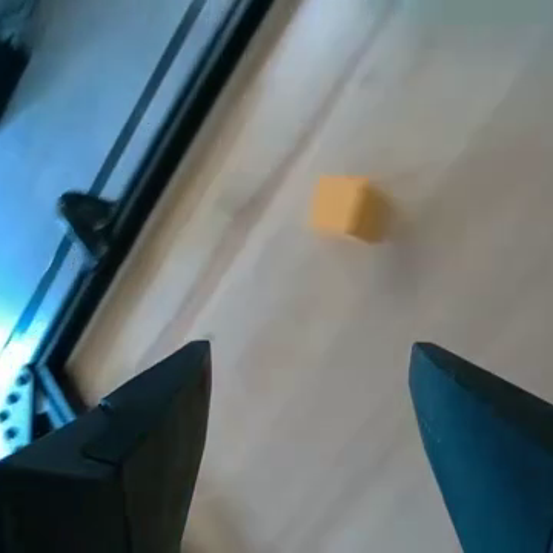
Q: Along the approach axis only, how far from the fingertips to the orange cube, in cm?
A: About 16.1 cm.
